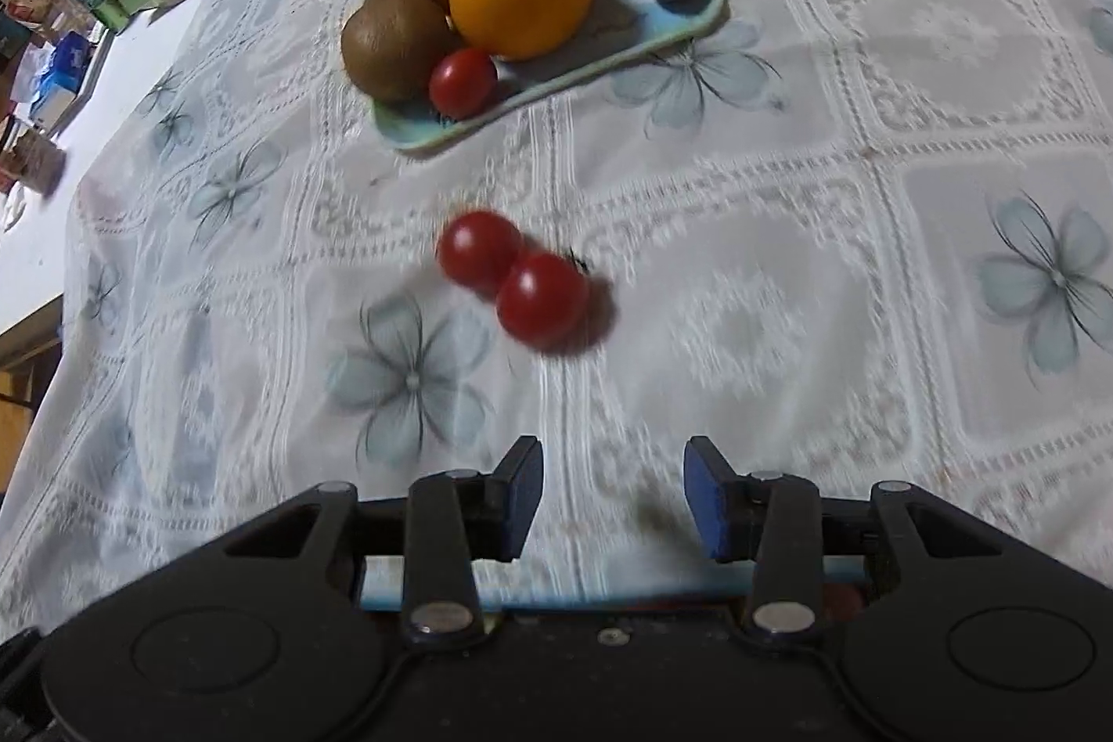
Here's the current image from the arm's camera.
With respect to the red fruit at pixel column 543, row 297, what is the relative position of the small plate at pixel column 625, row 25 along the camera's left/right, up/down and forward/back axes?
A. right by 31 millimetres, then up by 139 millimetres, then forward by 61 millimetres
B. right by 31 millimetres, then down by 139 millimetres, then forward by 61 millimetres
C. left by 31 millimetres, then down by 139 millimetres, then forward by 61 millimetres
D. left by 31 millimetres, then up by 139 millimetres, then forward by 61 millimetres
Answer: A. right by 31 millimetres, then up by 139 millimetres, then forward by 61 millimetres
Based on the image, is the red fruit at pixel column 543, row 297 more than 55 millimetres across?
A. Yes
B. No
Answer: B. No
